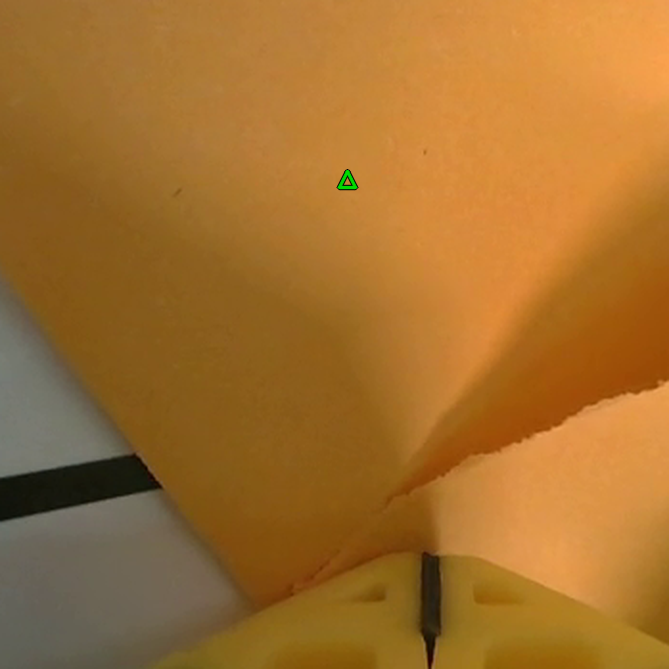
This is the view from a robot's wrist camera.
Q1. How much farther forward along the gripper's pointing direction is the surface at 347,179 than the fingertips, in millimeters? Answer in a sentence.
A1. Projected onto the approach axis, the distance from the fingertips to the surface at 347,179 comes to 9 millimetres.

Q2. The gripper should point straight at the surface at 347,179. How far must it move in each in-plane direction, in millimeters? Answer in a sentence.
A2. To line the gripper up with the surface at 347,179, it should move 9 millimetres left and 50 millimetres up.

